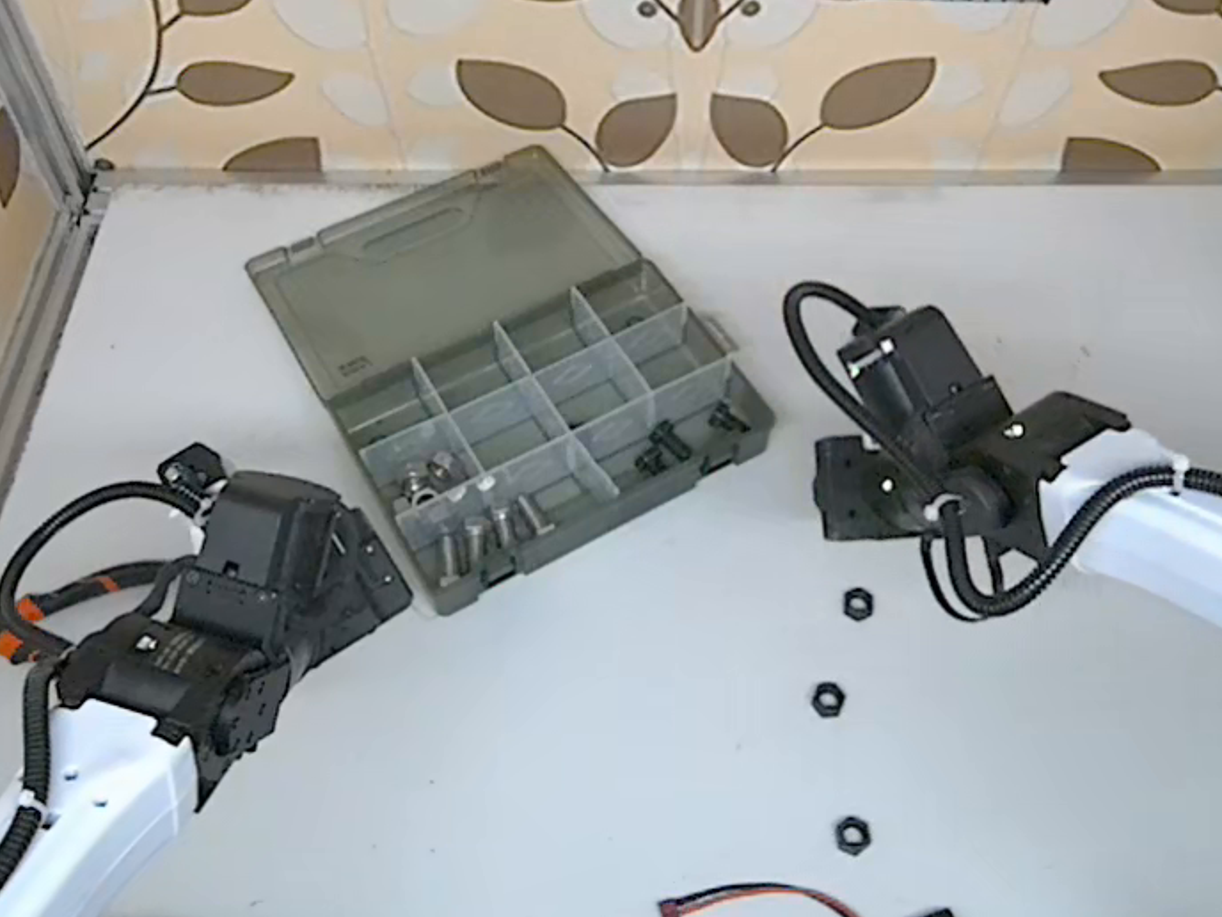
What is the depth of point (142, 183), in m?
1.236
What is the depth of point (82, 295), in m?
1.149
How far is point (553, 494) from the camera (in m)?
1.014
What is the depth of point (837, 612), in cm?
95.5
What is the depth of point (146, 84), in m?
1.189
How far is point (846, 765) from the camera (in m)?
0.906
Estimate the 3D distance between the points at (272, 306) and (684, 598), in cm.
43.1
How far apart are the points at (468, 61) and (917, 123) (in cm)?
41.8
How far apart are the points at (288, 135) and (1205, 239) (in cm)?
85.4
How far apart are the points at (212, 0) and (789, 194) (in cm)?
54.4
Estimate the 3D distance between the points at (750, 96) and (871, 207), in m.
0.153
